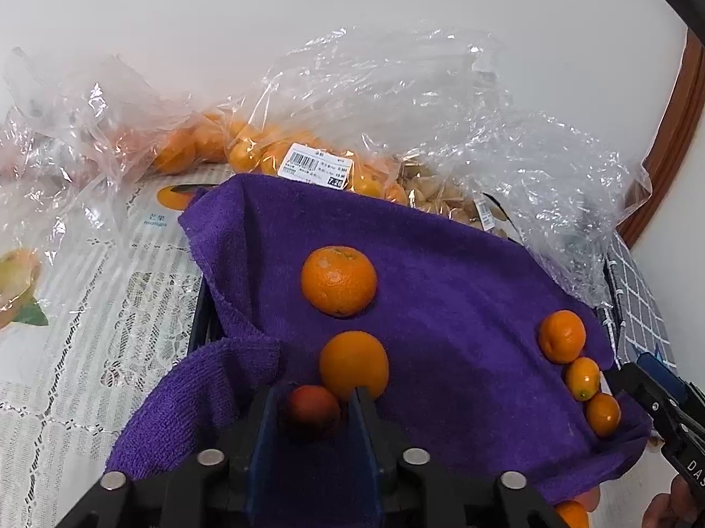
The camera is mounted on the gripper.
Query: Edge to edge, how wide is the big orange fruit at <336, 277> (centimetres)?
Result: 4.0 centimetres
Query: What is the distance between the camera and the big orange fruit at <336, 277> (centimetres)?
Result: 16.6 centimetres
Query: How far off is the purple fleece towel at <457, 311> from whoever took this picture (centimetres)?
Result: 21.8 centimetres
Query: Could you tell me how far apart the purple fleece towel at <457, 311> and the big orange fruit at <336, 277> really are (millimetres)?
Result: 107 millimetres
